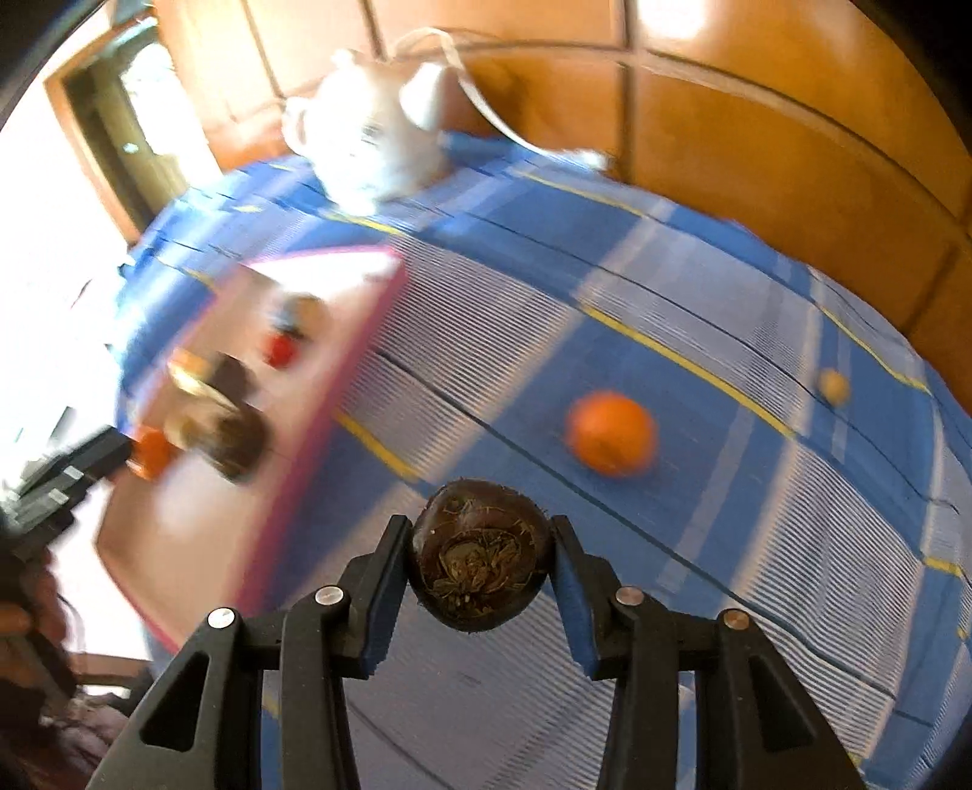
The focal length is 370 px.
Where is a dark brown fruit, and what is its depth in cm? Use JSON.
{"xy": [480, 550], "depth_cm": 10.0}
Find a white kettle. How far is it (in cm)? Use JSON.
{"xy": [366, 132], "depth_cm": 27.7}
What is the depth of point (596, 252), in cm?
26.4
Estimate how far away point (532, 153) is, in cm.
38.2
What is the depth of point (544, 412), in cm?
20.4
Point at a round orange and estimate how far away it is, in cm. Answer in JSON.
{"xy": [612, 434], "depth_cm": 15.8}
